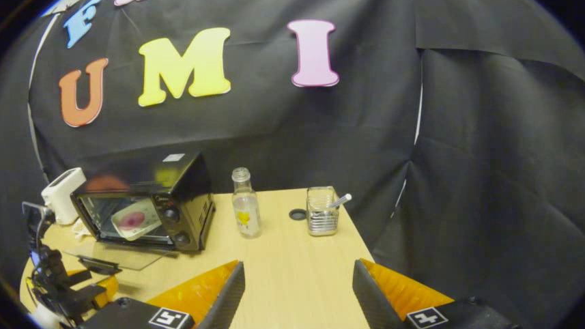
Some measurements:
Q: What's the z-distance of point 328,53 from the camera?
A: approx. 71 centimeters
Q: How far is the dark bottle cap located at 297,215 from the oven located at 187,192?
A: approx. 31 centimeters
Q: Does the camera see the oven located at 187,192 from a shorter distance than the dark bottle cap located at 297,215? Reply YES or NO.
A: YES
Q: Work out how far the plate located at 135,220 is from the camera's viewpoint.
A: approx. 46 centimeters
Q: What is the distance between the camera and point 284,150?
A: approx. 83 centimeters
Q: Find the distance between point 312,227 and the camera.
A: approx. 52 centimeters
